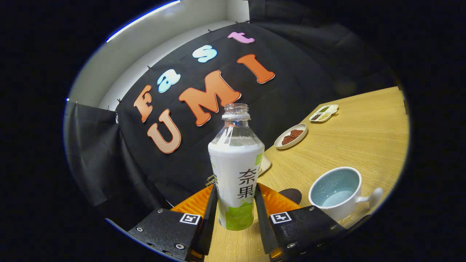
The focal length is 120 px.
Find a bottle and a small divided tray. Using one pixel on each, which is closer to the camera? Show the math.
Bottle: at (237, 146), depth ≈ 9.6 cm
Small divided tray: at (327, 110), depth ≈ 47.0 cm
Compare the depths: 9.6 < 47.0
Closer to the camera: bottle
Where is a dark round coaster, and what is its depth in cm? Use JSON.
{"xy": [292, 193], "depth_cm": 20.4}
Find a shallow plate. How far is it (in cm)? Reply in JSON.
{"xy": [300, 126], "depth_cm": 54.4}
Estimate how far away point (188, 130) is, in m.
0.728
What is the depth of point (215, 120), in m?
0.717
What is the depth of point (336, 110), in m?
0.410
